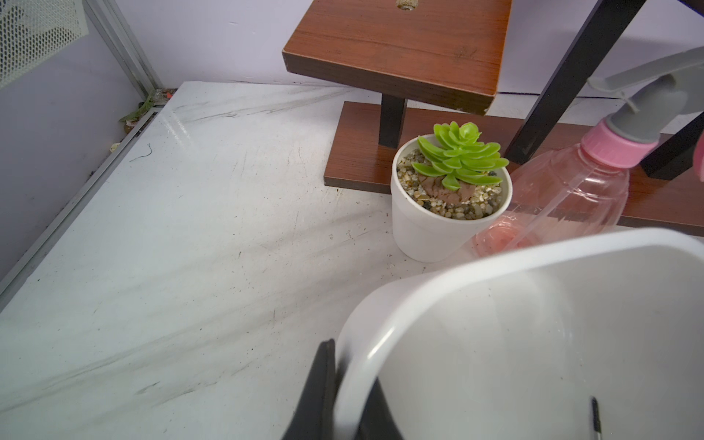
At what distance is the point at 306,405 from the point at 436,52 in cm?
20.0

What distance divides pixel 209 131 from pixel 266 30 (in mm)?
169

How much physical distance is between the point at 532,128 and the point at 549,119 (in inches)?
0.61

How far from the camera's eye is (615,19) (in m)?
0.189

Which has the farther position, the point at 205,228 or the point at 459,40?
the point at 205,228

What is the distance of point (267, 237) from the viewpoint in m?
0.267

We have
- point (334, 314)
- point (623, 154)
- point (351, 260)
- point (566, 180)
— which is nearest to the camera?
point (623, 154)

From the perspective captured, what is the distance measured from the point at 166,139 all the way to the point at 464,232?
1.341 ft

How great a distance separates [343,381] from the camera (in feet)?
0.213

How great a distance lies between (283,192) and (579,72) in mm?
313

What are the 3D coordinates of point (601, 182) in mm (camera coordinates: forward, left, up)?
(163, -168, 22)

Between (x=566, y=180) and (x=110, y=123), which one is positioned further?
(x=110, y=123)

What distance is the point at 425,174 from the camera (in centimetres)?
19.0

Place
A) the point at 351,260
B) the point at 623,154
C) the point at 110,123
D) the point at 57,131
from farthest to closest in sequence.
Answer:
the point at 110,123 → the point at 57,131 → the point at 351,260 → the point at 623,154

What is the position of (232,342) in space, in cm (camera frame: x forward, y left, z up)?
(21.1, 9.8, -10.1)

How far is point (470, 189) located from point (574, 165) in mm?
66

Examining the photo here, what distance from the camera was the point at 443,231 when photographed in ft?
0.618

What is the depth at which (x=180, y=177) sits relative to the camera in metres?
0.318

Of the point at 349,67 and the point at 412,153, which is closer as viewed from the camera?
the point at 349,67

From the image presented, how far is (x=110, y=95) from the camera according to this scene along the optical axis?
403 millimetres

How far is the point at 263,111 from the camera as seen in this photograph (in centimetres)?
39.4

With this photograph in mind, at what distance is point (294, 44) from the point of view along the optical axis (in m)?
0.182

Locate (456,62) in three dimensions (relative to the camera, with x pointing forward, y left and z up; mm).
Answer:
(165, -73, 97)
